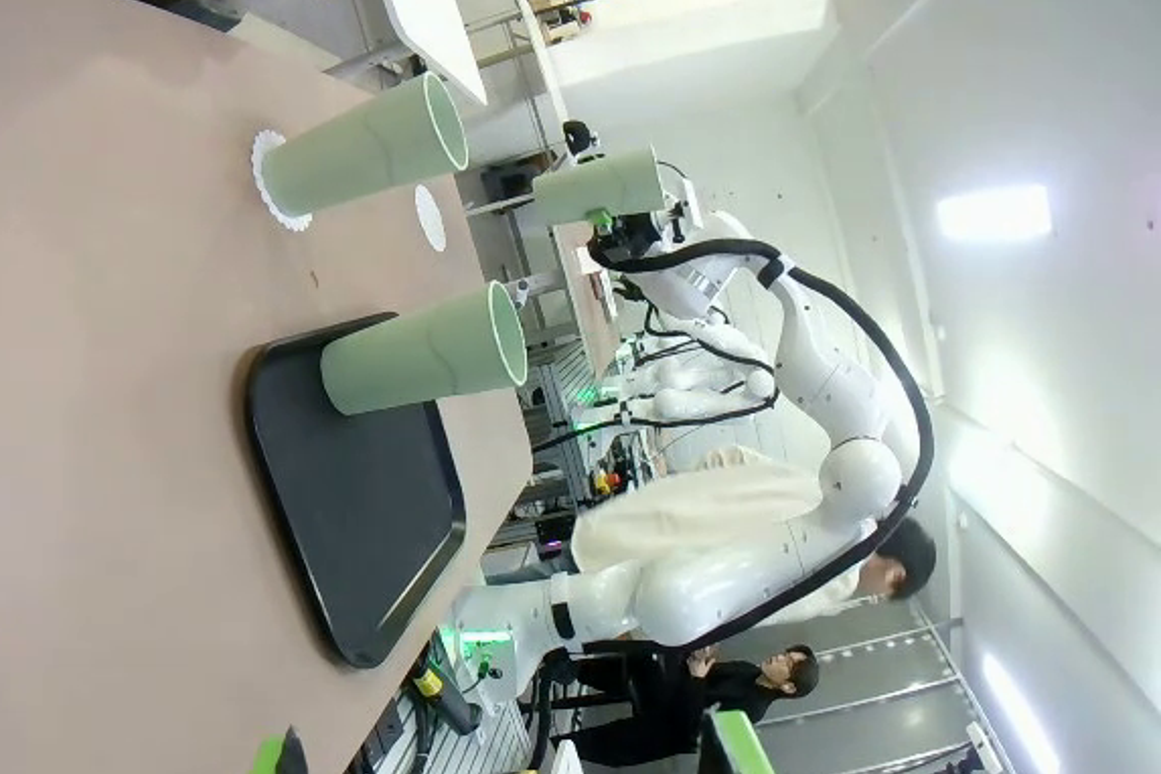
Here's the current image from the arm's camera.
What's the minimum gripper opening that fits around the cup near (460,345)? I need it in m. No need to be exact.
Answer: 0.07m
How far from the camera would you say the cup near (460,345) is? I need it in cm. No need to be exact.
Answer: 55cm
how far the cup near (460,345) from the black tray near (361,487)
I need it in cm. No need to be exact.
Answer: 16cm
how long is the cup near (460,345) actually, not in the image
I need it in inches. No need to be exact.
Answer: 7in
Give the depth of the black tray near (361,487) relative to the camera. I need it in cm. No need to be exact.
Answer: 63cm
